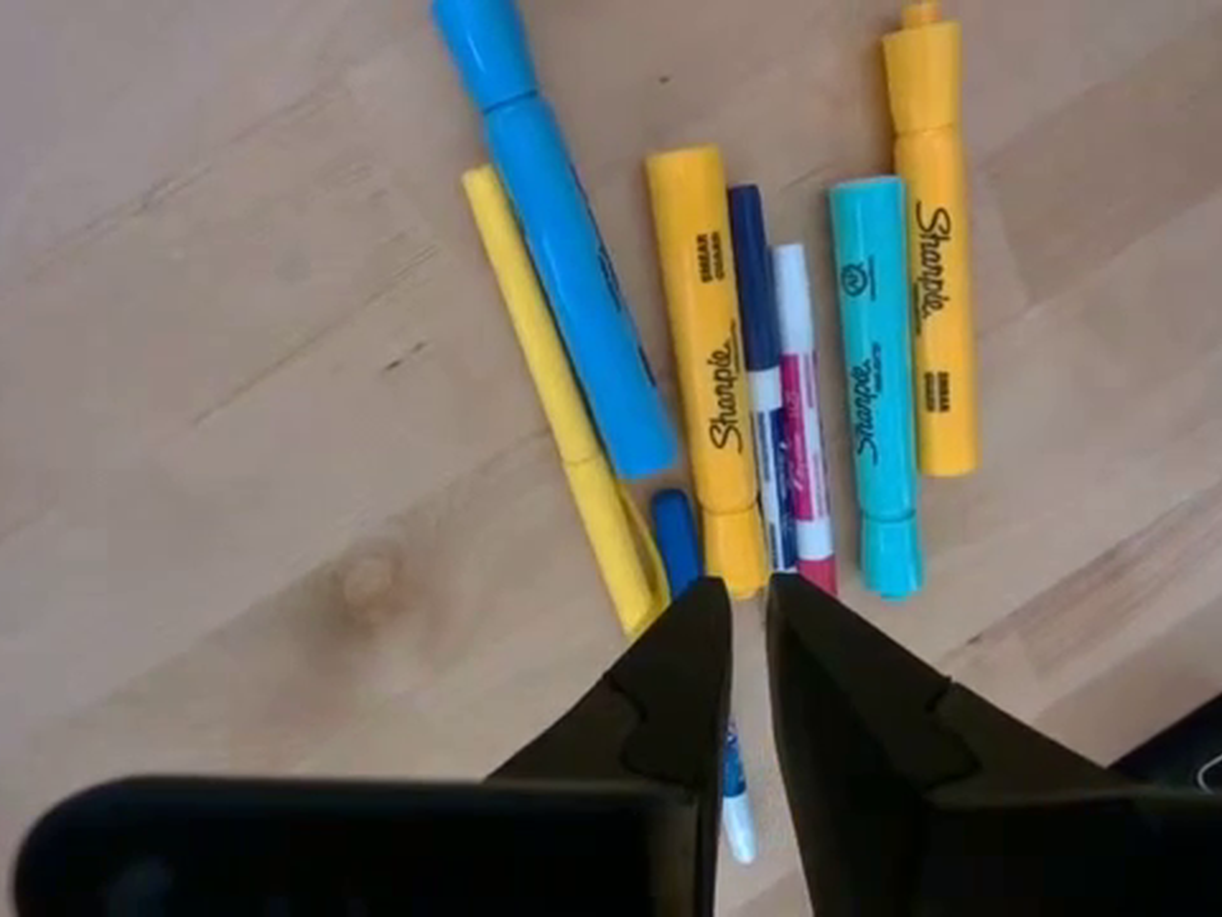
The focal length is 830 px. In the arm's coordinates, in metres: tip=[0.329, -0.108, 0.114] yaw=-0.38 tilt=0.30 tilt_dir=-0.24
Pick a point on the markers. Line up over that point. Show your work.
Markers: at (770, 360)
Where the gripper would land: (556, 414)
Gap right in the image ≈ 0.057 m
Gap up in the image ≈ 0.012 m
Image right, in the arm's axes = (cos(yaw), sin(yaw)) = (cos(-0.38), sin(-0.38)) = (0.929, -0.371)
Image up, in the arm's axes = (-sin(yaw), cos(yaw)) = (0.371, 0.929)
Move = gap right · image right + gap up · image up = 0.057 · (0.929, -0.371) + 0.012 · (0.371, 0.929) = (0.057, -0.010) m
Target = tip + move = (0.329, -0.108) + (0.057, -0.010) = (0.386, -0.118) m
Length of the move = √(0.057² + (-0.010)²) = 0.058 m
Lined up already (within 0.02 m)? 0.058 ≥ 0.02, so no
